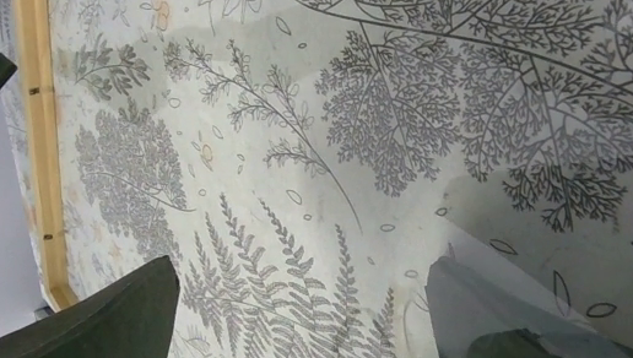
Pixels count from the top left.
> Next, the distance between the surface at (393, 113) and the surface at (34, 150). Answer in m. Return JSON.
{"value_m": 0.339}
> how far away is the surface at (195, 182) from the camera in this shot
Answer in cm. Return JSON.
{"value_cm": 24.7}
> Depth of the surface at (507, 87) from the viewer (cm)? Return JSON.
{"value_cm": 12.5}
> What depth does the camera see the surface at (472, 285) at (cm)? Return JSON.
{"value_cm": 11.6}
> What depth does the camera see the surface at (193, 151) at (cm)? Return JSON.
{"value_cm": 24.2}
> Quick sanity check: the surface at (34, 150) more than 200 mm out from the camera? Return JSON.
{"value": true}
